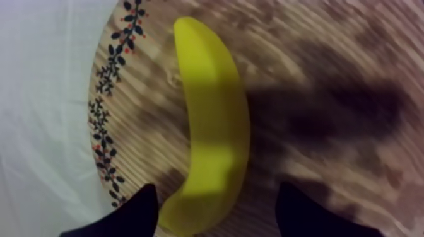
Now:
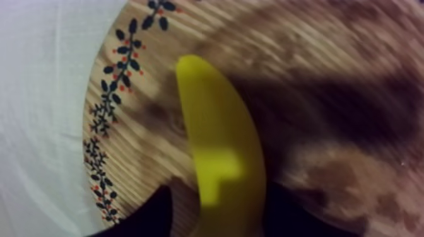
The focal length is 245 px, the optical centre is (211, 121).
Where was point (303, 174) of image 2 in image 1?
[283, 122]
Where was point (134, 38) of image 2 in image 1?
[139, 8]
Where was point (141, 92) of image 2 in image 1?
[143, 54]
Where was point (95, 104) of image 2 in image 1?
[102, 67]
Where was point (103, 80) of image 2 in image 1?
[110, 45]
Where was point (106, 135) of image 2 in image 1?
[110, 94]
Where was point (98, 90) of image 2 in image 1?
[106, 54]
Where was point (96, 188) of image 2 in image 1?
[97, 148]
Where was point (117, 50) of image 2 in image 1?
[124, 19]
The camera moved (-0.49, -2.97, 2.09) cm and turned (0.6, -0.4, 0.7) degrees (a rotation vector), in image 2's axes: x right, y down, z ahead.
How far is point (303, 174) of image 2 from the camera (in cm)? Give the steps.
Match in image 1: (283, 122)
Lens distortion: too large to triangulate
Depth ≈ 13.8 cm
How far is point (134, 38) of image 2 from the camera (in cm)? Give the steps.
Match in image 1: (139, 8)
Lens distortion: too large to triangulate
Depth ≈ 14.4 cm
